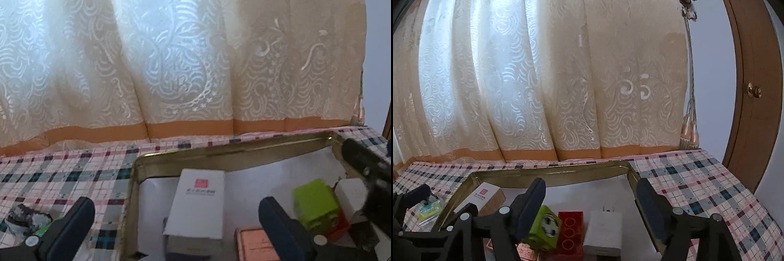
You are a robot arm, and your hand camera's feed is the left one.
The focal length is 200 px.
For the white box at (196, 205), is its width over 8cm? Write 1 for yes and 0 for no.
0
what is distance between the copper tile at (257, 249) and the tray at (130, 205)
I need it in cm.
11.5cm
